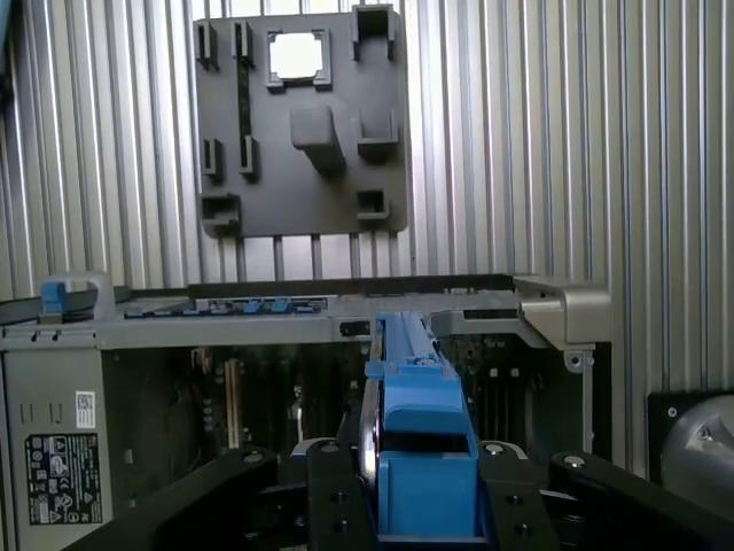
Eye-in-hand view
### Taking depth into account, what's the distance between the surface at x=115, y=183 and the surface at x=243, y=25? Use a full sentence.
The surface at x=115, y=183 and the surface at x=243, y=25 sit about 7.9 inches from each other.

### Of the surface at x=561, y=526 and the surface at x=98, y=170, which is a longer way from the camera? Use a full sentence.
Measured from the camera, the farther of the surface at x=561, y=526 and the surface at x=98, y=170 is the surface at x=98, y=170.

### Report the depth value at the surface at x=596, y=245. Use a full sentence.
The photo places the surface at x=596, y=245 at a depth of 17.9 inches.

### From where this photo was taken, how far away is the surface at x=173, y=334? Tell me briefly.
The camera depth at the surface at x=173, y=334 is 11.7 inches.

